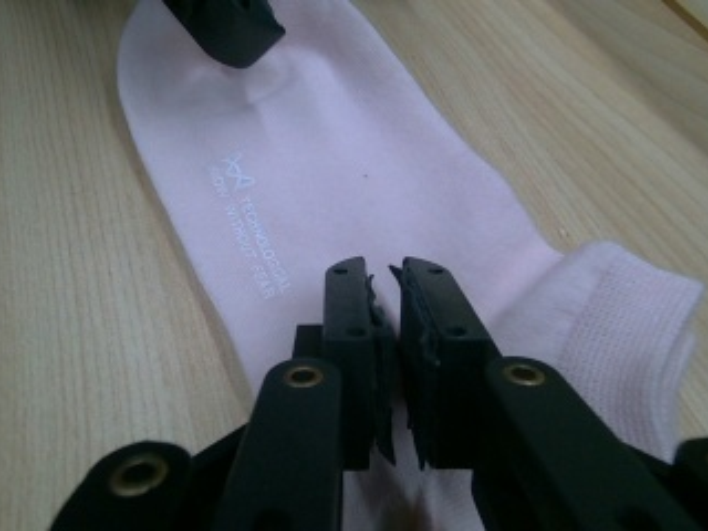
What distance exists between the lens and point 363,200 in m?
0.131

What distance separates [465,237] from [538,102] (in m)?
0.070

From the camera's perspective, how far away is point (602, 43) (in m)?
0.175

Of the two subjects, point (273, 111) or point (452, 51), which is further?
point (452, 51)

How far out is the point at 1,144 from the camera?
5.53 inches

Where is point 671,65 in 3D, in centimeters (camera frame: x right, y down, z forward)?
(11.1, -7.0, 17.0)

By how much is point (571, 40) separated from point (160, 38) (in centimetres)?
14.3

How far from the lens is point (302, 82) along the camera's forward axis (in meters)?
0.149

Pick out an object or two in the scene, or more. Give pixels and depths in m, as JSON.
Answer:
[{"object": "sock", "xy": [339, 167], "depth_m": 0.136}]

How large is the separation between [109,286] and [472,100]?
12.2 centimetres

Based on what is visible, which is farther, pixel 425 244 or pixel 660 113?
pixel 660 113

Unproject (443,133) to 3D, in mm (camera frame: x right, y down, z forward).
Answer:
(26, -38, 141)

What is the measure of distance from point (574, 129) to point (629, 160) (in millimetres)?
19

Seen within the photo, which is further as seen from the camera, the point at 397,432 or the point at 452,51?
the point at 452,51

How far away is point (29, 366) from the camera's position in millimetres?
108

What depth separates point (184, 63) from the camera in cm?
14.8

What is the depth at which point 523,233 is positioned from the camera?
11.9 cm

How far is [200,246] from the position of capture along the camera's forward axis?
12.4 centimetres
